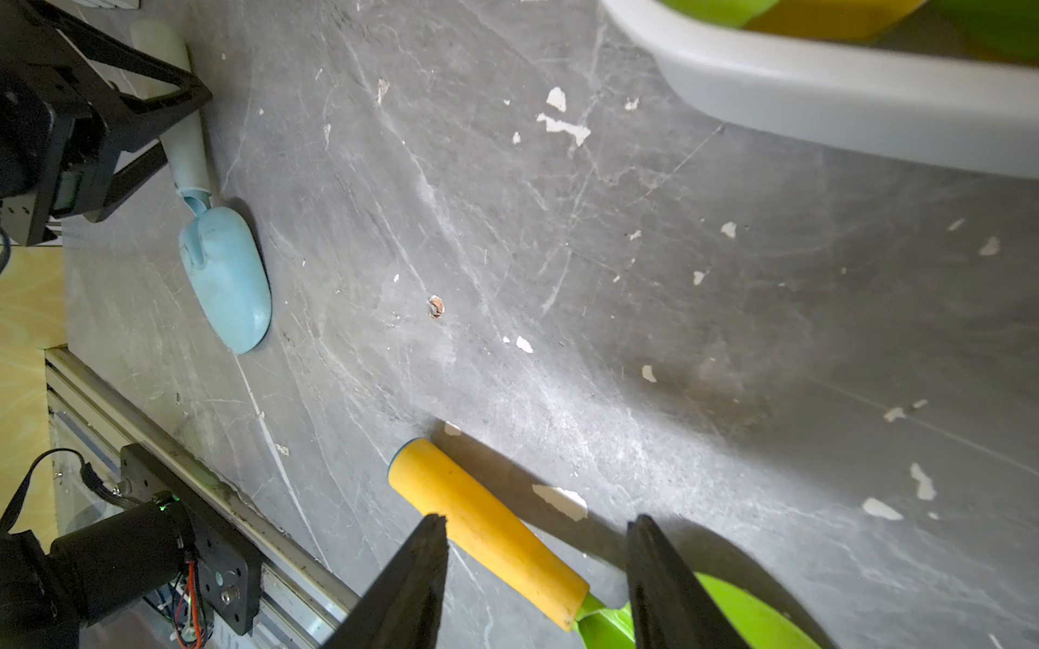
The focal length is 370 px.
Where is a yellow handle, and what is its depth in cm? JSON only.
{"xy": [431, 481], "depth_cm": 16.5}
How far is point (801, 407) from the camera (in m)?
0.124
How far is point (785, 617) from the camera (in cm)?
12.4
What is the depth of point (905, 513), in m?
0.115
